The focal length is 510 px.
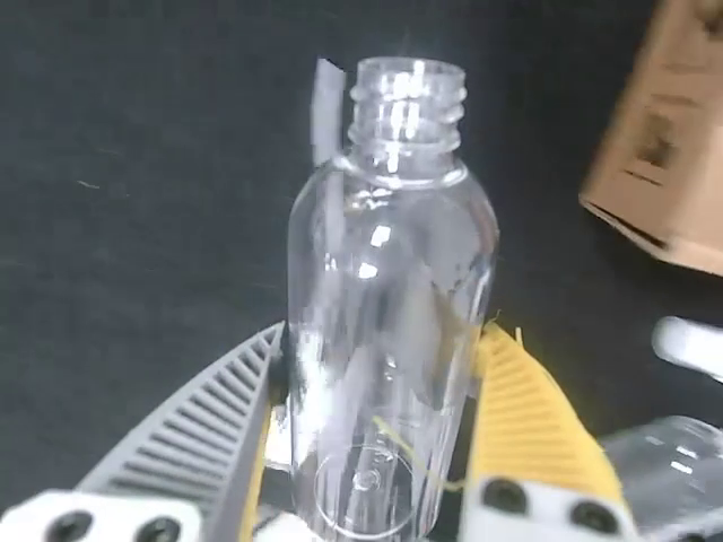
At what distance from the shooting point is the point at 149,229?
19.9 cm

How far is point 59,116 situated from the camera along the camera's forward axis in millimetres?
189

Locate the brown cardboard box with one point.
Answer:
(667, 169)

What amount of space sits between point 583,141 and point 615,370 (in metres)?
0.094

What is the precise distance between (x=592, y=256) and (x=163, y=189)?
0.167 m

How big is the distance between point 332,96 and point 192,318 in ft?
0.339

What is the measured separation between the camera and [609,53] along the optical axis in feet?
0.581

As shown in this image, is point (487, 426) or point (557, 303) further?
point (557, 303)

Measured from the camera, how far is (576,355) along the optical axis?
20.9 cm

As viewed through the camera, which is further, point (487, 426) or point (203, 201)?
point (203, 201)

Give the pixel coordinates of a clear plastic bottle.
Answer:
(391, 261)

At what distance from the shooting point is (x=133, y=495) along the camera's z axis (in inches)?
3.09

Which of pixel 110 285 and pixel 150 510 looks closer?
pixel 150 510

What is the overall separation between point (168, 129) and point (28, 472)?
167mm

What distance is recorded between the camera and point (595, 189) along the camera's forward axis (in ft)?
0.612

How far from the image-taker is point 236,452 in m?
0.091

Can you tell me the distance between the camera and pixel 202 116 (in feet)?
0.614

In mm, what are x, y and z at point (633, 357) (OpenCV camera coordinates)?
(111, 33, 208)

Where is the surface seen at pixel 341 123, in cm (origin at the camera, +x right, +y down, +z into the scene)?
(-0.7, -5.5, 18.6)
